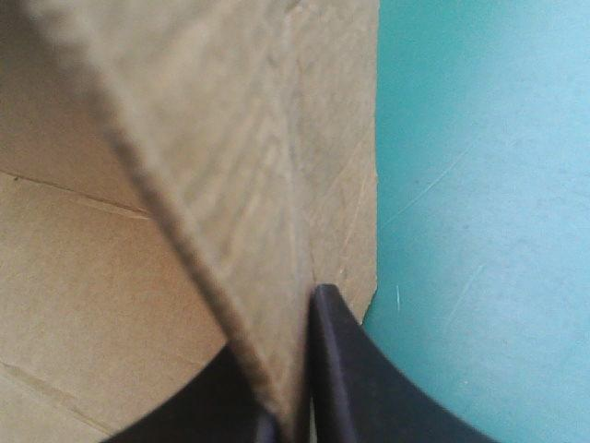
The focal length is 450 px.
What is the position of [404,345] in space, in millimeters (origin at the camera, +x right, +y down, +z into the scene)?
(42, 56, 177)

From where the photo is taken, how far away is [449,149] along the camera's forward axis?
0.664 feet

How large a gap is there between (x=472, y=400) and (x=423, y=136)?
110 mm

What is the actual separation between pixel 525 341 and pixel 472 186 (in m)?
0.063

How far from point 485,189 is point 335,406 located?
14.5 cm

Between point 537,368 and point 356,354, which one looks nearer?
point 356,354

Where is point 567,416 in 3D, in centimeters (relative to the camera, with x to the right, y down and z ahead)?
(9.0, 7.1, 15.1)

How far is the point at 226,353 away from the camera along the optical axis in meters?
0.084

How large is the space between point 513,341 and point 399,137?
0.322 ft

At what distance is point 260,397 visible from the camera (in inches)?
2.76

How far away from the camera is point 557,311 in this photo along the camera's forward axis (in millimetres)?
164

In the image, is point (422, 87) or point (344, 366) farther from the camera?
point (422, 87)

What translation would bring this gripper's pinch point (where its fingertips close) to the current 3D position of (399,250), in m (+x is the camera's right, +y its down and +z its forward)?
(0.043, -0.011, 0.070)

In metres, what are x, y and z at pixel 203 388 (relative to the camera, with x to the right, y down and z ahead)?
(-0.015, 0.030, 0.074)

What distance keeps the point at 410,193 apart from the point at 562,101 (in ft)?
0.240

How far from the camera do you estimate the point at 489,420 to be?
0.158 m

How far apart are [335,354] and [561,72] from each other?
17.8 cm

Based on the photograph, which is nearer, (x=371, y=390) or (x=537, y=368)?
(x=371, y=390)

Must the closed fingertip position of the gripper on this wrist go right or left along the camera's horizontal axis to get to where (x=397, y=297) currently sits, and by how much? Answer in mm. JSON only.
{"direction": "right", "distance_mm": 41}

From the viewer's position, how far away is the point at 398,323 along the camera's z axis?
0.592ft

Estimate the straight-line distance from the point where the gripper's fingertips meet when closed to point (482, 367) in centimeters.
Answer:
8.4

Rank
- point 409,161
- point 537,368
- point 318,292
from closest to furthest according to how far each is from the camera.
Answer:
point 318,292
point 537,368
point 409,161

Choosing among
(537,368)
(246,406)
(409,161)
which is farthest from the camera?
(409,161)

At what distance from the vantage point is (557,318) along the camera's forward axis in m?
0.163

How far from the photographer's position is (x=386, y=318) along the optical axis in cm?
18.3

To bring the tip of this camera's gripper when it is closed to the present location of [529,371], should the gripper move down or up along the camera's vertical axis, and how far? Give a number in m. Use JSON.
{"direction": "down", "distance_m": 0.027}

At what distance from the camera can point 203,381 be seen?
0.076m
